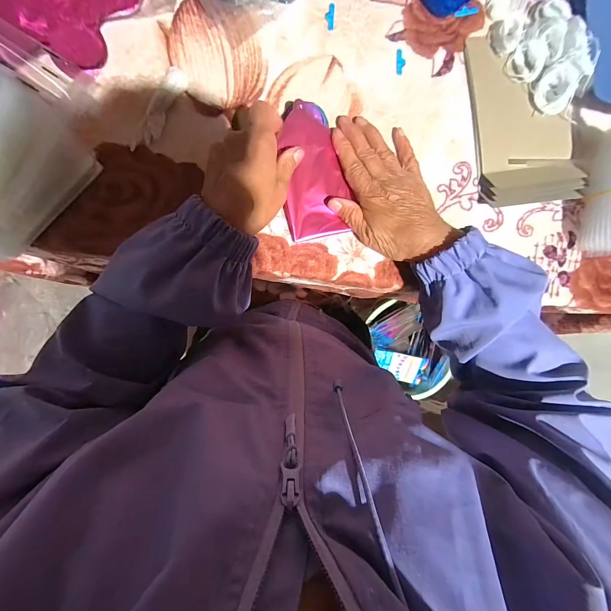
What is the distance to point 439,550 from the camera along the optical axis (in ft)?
0.460

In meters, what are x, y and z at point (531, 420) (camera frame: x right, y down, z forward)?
(0.199, 0.101, 0.255)

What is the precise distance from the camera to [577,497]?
0.203 m

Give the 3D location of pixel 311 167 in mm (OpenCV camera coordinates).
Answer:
(6, -146, 307)

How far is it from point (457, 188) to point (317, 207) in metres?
0.165

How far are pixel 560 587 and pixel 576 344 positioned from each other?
1553 mm

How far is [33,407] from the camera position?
0.640ft

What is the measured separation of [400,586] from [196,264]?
221mm

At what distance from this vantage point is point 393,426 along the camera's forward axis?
0.643 ft

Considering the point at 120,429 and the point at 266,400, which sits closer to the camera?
the point at 120,429

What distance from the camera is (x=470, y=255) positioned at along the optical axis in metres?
0.273

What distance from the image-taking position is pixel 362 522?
144mm

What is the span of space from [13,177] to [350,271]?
33.4 centimetres

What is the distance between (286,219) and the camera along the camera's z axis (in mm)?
321

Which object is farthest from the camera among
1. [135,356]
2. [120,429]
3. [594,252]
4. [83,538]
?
[594,252]

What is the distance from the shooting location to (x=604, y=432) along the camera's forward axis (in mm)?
266

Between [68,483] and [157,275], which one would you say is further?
[157,275]

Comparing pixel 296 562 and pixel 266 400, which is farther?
pixel 266 400

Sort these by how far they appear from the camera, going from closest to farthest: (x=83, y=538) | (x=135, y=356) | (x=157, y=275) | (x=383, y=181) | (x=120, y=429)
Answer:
(x=83, y=538) < (x=120, y=429) < (x=157, y=275) < (x=135, y=356) < (x=383, y=181)

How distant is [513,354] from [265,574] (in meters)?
0.285

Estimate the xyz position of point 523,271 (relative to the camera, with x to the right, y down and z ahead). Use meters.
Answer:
(0.199, -0.031, 0.265)

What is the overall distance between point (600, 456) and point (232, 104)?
469 mm

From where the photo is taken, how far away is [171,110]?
11.91 inches
